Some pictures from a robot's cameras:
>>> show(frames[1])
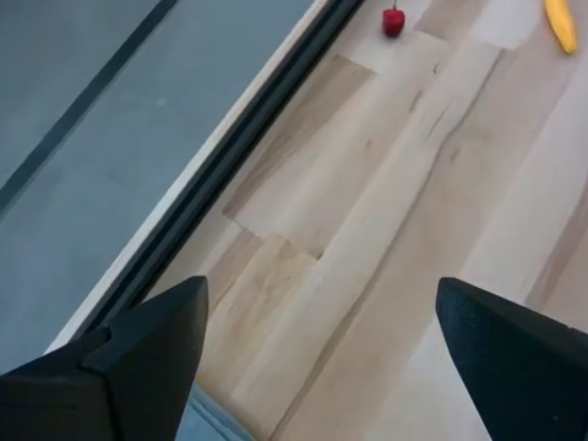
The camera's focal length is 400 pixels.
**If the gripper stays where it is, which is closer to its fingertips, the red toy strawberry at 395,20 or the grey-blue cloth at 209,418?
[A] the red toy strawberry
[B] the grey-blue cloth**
B

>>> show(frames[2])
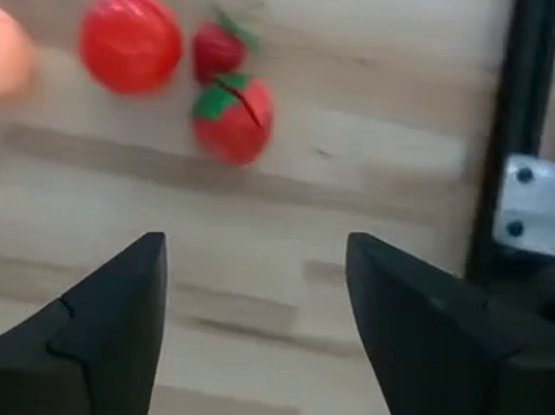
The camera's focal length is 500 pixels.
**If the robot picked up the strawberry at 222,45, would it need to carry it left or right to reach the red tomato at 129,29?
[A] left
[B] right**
A

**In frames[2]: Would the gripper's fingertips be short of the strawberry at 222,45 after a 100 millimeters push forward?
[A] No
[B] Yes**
B

